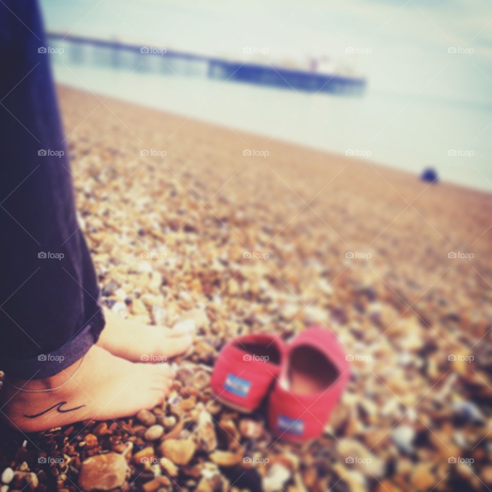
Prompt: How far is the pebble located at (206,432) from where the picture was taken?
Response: 50.7 cm

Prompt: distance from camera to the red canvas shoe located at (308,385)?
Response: 58.6 cm

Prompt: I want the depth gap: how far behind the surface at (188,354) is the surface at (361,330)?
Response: 10.3 cm

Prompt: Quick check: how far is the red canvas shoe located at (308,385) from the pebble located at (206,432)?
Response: 16.3 cm

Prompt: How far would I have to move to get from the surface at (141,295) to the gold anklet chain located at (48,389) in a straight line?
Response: 23.1 cm

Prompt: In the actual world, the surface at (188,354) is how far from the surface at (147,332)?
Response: 7.0 cm

